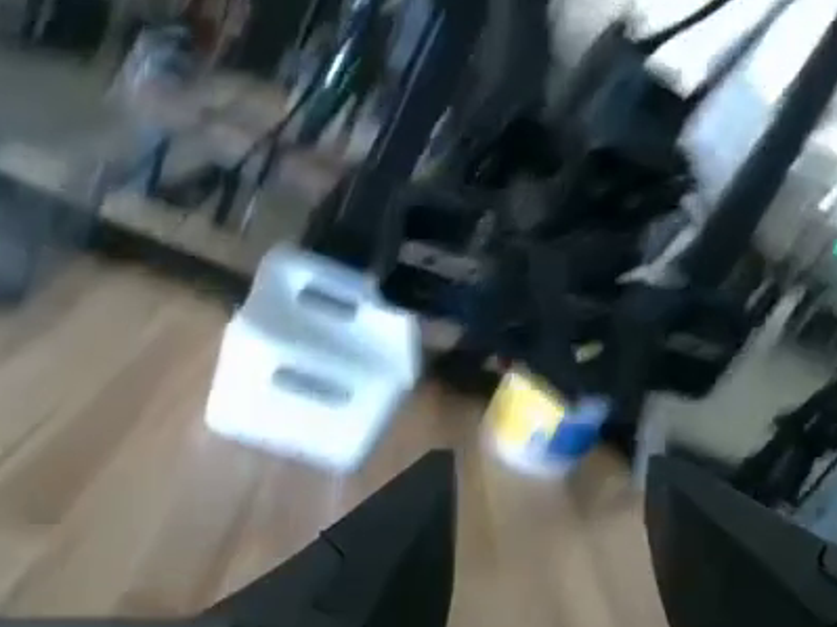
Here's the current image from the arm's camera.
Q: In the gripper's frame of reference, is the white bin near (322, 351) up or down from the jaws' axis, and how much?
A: 95mm down
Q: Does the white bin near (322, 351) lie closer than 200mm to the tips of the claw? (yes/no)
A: No
